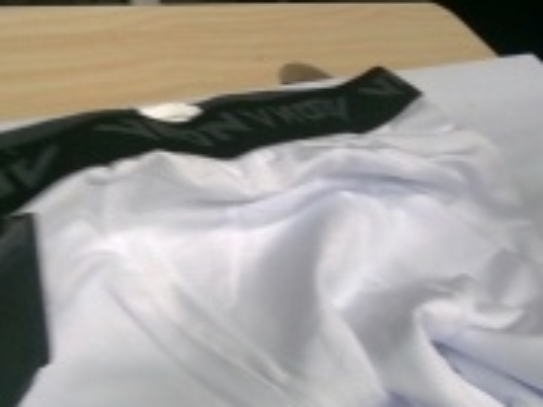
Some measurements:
**briefs visible?**
yep

**From where the camera sits, does the spot at (535, 347) lie nearer than the spot at (441, 205)?**
yep

**What's the depth to the spot at (377, 150)? Reply in plain English.**
I'd estimate 34.0 cm.

